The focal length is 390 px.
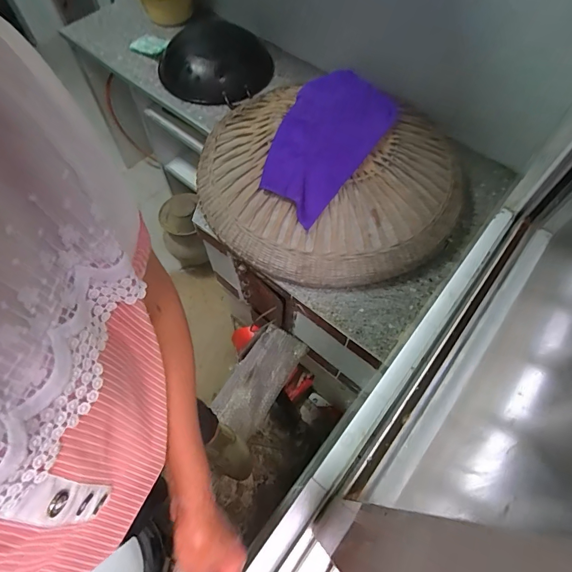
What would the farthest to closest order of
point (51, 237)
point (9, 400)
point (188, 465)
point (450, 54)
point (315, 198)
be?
1. point (450, 54)
2. point (315, 198)
3. point (188, 465)
4. point (51, 237)
5. point (9, 400)

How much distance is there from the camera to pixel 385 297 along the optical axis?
1.089 meters

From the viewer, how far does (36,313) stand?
210mm

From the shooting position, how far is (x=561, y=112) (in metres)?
1.096

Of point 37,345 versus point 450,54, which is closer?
point 37,345

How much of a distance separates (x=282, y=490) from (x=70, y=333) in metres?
1.599

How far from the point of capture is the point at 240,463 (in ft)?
3.699

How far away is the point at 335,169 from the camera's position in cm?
103.8

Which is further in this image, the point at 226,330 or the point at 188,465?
the point at 226,330

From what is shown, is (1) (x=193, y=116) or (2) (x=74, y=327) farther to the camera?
(1) (x=193, y=116)

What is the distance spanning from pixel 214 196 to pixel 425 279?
66.4 cm

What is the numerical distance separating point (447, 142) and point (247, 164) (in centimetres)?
68.5

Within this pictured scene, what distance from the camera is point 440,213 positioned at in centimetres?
114.2

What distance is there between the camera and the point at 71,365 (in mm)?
226

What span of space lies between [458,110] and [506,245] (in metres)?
0.832

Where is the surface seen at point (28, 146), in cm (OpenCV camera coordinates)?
(-12.9, -7.0, 19.3)

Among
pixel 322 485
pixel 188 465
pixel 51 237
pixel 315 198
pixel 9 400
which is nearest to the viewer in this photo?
pixel 9 400

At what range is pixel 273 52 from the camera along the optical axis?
1.714 metres

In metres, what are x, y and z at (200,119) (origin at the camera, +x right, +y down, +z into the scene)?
(-0.317, -0.623, 1.441)

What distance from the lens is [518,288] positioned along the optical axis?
696 millimetres

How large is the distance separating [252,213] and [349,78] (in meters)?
0.512

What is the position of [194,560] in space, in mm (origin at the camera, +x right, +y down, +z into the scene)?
(-93, 278, 392)

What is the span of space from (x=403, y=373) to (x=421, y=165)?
2.557 feet
